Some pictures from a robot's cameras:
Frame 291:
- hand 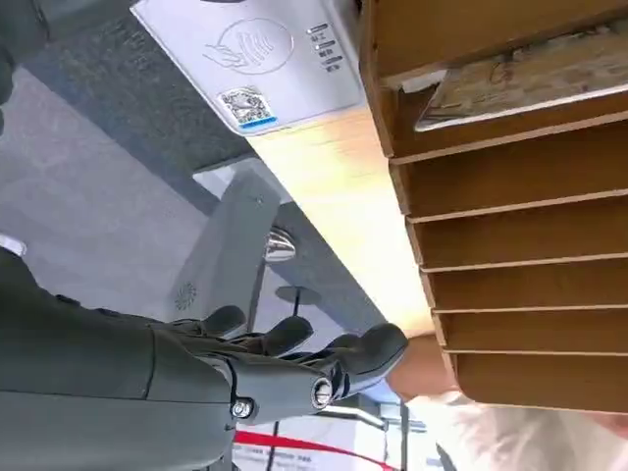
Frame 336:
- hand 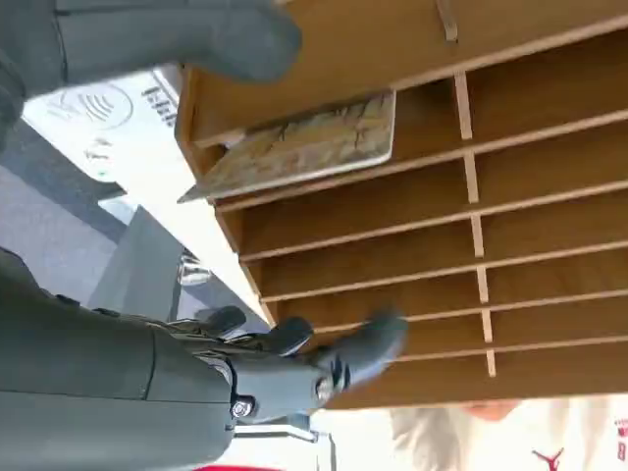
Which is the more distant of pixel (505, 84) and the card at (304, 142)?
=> Pixel (505, 84).
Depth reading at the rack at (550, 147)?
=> 16.2 cm.
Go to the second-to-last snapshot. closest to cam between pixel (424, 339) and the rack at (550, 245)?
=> The rack at (550, 245).
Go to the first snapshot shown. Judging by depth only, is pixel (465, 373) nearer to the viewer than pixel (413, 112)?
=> No.
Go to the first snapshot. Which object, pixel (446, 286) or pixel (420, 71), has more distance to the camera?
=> Pixel (446, 286).
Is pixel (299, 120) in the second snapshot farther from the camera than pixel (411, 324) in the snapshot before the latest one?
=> No.
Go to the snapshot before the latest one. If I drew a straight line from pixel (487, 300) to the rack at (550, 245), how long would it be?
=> 4.0 cm.
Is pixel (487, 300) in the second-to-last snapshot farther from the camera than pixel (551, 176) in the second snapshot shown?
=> Yes.
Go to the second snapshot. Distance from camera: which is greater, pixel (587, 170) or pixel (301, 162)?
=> Pixel (587, 170).
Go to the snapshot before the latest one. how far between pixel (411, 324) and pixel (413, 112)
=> 47.6 cm.
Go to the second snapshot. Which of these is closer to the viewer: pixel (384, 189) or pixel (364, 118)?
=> Pixel (364, 118).
